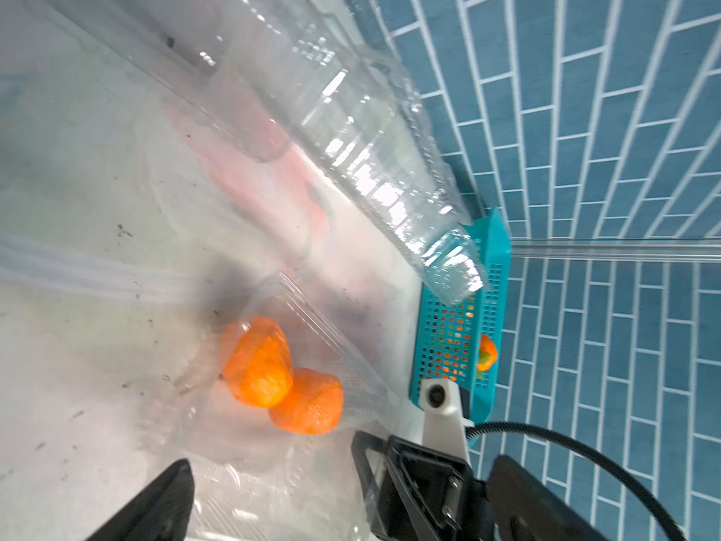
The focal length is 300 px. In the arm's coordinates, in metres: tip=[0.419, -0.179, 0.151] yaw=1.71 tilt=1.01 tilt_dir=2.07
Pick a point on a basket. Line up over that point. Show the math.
Basket: pixel (452, 327)
Where the gripper would land: (139, 359)
Offset right in the image ≈ 0.410 m
Offset up in the image ≈ -0.075 m (measured parallel to the ground, though from here the point appears above the landing spot)
Image right, in the arm's axes = (cos(yaw), sin(yaw)) = (cos(1.71), sin(1.71)) = (-0.139, 0.990)
Image up, in the arm's axes = (-sin(yaw), cos(yaw)) = (-0.990, -0.139)
Move = offset right × image right + offset up × image up = 0.410 × (-0.139, 0.990) + (-0.075) × (-0.990, -0.139) = (0.017, 0.416) m
Target = tip + move = (0.419, -0.179) + (0.017, 0.416) = (0.436, 0.237) m
Length of the move = √(0.017² + 0.416²) = 0.416 m
Lined up before moving (within 0.02 m)? 0.416 ≥ 0.02, so no
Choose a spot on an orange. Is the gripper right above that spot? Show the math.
Orange: pixel (308, 412)
Where the gripper would land: (139, 359)
Offset right in the image ≈ 0.072 m
Offset up in the image ≈ -0.046 m
Image right, in the arm's axes = (cos(yaw), sin(yaw)) = (cos(1.71), sin(1.71)) = (-0.139, 0.990)
Image up, in the arm's axes = (-sin(yaw), cos(yaw)) = (-0.990, -0.139)
Move = offset right × image right + offset up × image up = 0.072 × (-0.139, 0.990) + (-0.046) × (-0.990, -0.139) = (0.036, 0.078) m
Target = tip + move = (0.419, -0.179) + (0.036, 0.078) = (0.455, -0.101) m
Length of the move = √(0.036² + 0.078²) = 0.086 m
Lined up (within 0.02 m)? 0.086 ≥ 0.02, so no
